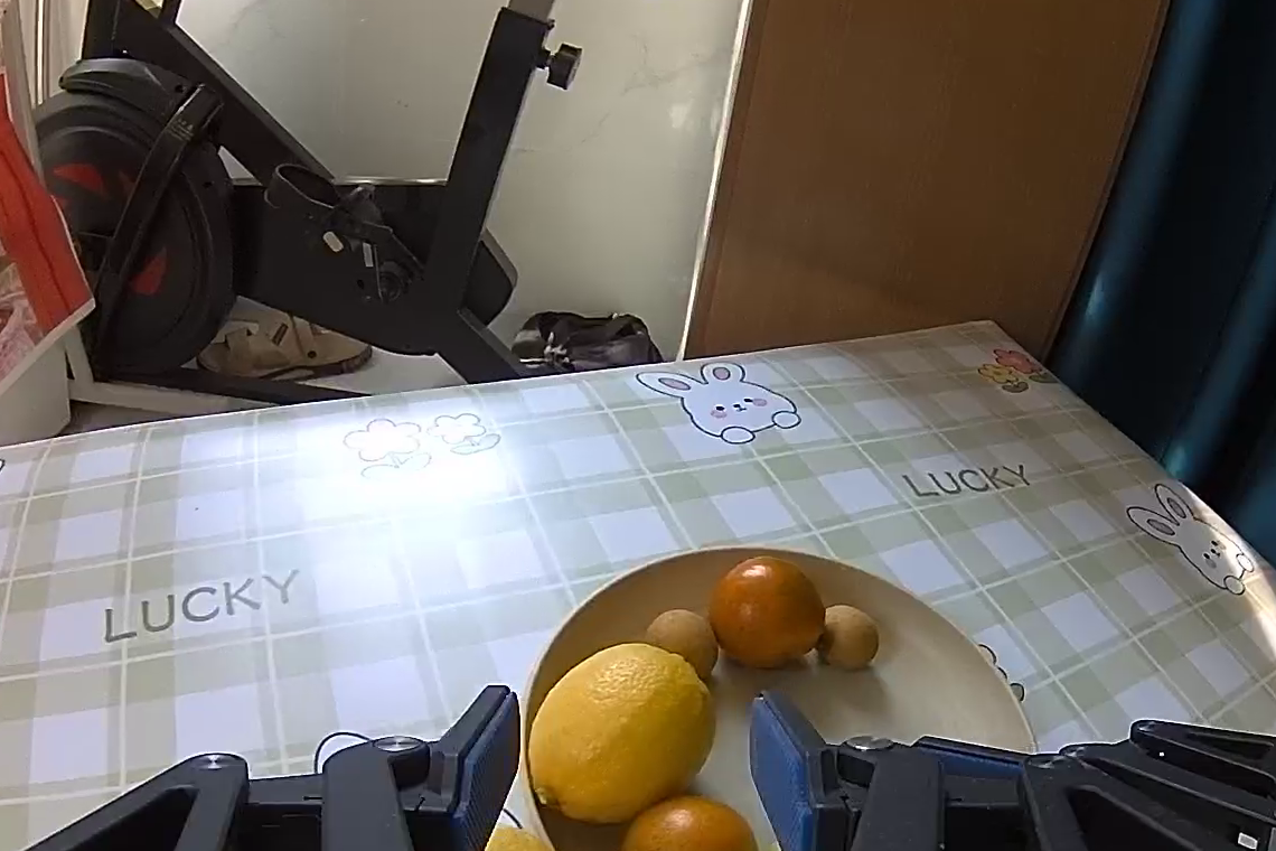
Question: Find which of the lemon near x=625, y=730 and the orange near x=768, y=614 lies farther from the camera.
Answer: The orange

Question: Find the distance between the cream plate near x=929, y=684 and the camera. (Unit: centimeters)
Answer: 32.8 centimeters

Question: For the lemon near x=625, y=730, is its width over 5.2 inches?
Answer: No

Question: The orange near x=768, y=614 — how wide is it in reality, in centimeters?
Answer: 4.3 centimeters

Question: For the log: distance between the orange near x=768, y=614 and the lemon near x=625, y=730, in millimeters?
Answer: 91 millimeters

